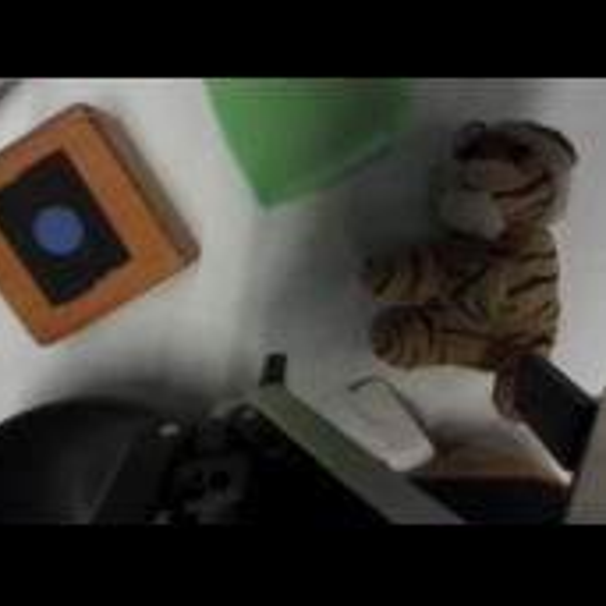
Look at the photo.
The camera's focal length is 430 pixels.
Tell me the distance from the camera to the bowl at x=44, y=462. Use a full sentence. Answer: Relative to the camera, the bowl at x=44, y=462 sits at a depth of 24.9 centimetres.
Which is closer to where the photo was taken from, the surface at x=299, y=437 or the surface at x=395, y=129? Use a full sentence. Answer: Of the two, the surface at x=299, y=437 and the surface at x=395, y=129, the one nearest the camera is the surface at x=299, y=437.
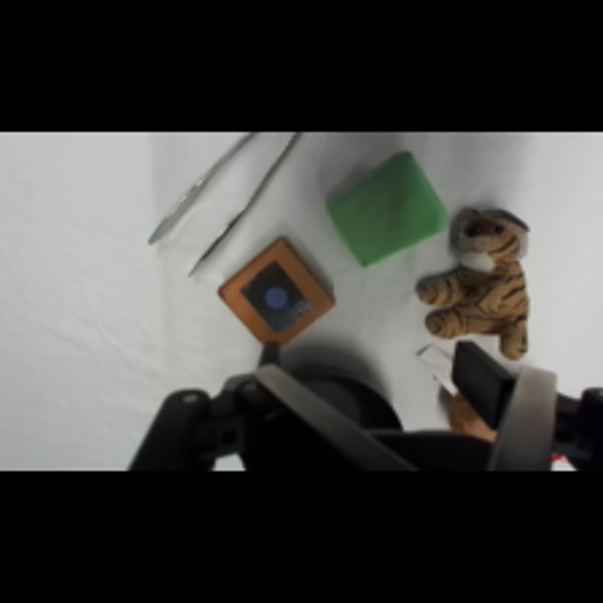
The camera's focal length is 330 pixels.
Tell me the distance from the camera to the surface at x=109, y=351. Use a full sentence. Answer: Relative to the camera, the surface at x=109, y=351 sits at a depth of 38.8 centimetres.
